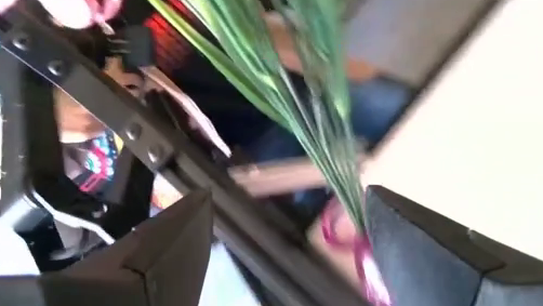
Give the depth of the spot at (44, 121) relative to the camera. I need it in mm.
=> Estimated at 196 millimeters.
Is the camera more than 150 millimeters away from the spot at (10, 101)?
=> Yep.
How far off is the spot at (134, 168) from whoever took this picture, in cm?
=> Depth: 20.8 centimeters.
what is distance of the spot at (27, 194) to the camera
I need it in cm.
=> 17.9 centimeters.
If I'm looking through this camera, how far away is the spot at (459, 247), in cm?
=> It's about 6.9 centimeters away.
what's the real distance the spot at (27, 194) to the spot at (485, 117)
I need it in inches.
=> They're about 13.5 inches apart.
